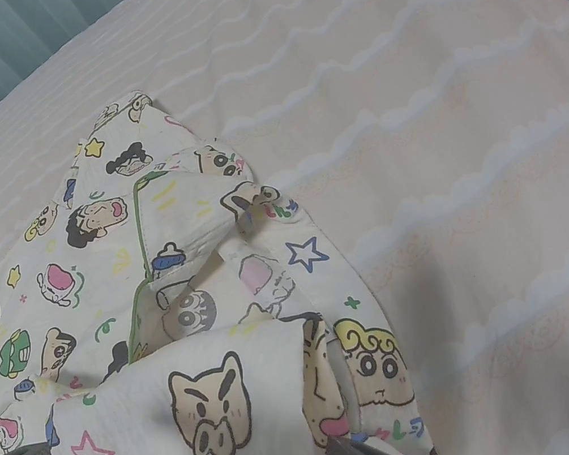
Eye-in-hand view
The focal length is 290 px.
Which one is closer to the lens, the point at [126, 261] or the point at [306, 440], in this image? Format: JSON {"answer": "point at [306, 440]"}
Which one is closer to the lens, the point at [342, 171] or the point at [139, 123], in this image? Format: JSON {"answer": "point at [342, 171]"}
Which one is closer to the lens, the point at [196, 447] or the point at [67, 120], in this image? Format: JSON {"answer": "point at [196, 447]"}
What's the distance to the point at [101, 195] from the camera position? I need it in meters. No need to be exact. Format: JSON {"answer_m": 0.23}
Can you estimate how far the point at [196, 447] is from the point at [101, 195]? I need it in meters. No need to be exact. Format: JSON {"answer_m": 0.23}
